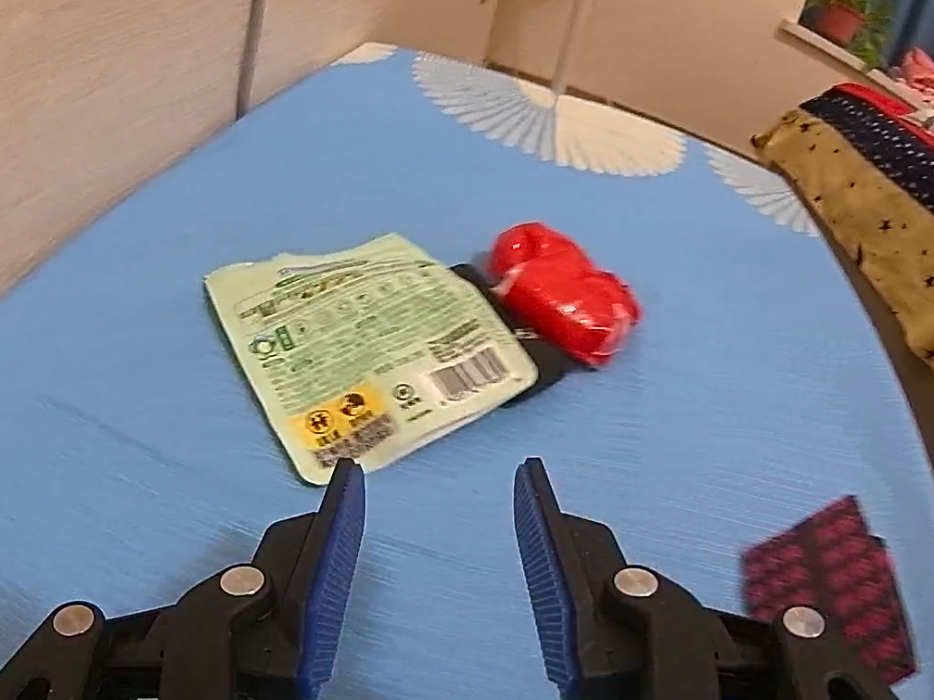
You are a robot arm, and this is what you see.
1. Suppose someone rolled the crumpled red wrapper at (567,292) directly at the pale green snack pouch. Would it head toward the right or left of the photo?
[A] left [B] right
[A]
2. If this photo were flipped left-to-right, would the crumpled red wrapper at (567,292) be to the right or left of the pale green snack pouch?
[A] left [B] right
[A]
